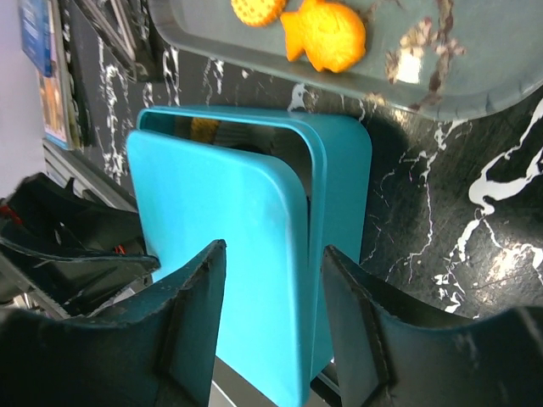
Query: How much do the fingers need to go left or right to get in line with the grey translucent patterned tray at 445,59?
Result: Right 8.7 centimetres
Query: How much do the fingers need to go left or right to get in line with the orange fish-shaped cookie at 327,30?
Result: Right 3.1 centimetres
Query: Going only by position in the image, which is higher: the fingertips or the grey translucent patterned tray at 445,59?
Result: The grey translucent patterned tray at 445,59
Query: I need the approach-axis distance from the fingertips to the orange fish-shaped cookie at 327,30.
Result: 11.0 centimetres
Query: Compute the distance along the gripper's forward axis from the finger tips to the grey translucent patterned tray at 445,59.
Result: 8.0 centimetres
